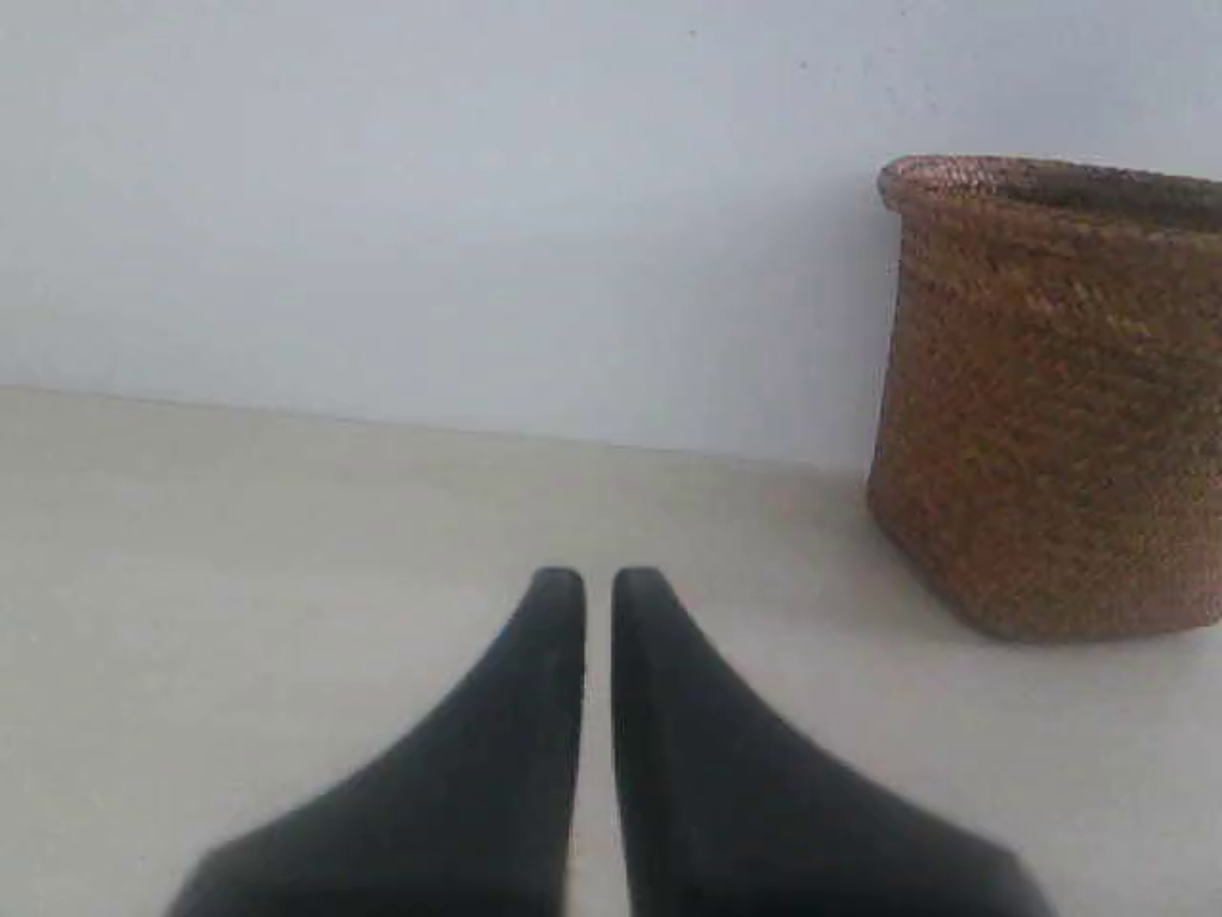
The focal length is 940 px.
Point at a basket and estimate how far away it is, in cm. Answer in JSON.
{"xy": [1051, 392], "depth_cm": 44.5}
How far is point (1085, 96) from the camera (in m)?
0.565
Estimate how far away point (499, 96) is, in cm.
58.1
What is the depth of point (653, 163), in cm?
59.3
